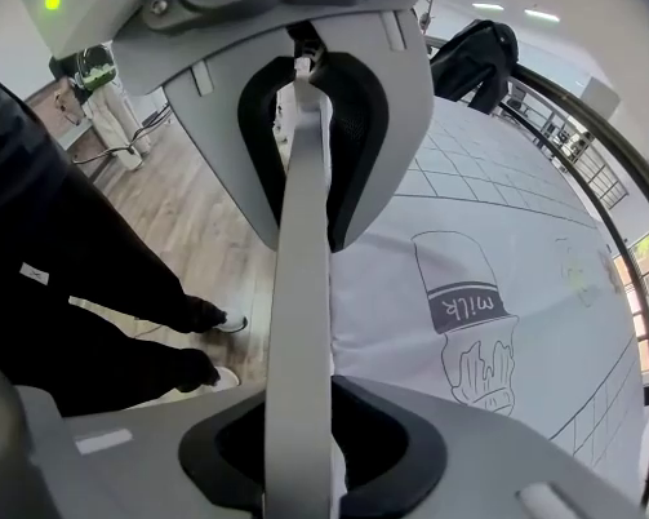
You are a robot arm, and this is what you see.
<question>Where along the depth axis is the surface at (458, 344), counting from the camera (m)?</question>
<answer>0.126 m.</answer>
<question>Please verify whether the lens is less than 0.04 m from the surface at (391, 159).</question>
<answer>No.</answer>
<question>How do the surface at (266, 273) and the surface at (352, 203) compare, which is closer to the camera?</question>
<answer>The surface at (352, 203).</answer>
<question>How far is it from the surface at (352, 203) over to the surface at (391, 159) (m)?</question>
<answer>0.025 m.</answer>
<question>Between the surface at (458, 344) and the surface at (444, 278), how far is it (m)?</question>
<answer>0.056 m.</answer>
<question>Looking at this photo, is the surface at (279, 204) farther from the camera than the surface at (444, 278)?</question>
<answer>No.</answer>
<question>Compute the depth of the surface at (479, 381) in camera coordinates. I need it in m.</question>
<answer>0.111 m.</answer>
